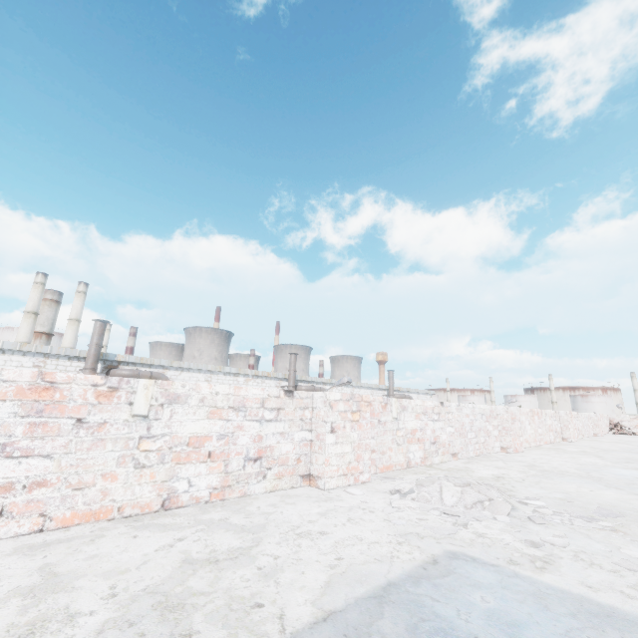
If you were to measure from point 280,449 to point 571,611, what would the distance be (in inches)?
76.5

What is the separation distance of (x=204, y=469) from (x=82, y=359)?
775 inches

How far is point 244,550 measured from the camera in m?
1.51

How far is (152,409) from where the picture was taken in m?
2.06

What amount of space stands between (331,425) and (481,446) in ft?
12.1

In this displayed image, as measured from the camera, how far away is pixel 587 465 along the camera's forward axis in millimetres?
4594

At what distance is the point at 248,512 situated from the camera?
2.04 metres

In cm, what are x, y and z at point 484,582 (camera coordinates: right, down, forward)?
(68, 108, 131)

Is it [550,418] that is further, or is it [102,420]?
[550,418]

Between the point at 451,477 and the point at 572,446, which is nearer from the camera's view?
the point at 451,477

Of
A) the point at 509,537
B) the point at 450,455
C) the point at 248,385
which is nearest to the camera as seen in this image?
the point at 509,537

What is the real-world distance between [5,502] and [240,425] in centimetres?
129

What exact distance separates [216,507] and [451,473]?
8.81 feet

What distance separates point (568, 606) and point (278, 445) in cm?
193

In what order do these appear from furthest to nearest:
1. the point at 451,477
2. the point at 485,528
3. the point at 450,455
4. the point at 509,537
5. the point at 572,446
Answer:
the point at 572,446, the point at 450,455, the point at 451,477, the point at 485,528, the point at 509,537

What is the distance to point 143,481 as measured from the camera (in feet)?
6.41

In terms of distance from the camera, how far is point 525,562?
1.50m

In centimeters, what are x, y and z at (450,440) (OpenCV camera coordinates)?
(187, 173, 455)

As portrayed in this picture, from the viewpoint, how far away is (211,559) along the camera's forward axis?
4.64 ft

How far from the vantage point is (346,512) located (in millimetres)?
2109

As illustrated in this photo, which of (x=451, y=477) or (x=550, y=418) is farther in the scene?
(x=550, y=418)

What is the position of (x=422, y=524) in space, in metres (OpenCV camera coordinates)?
(0.63, 1.25, 1.94)

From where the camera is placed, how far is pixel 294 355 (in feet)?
85.4
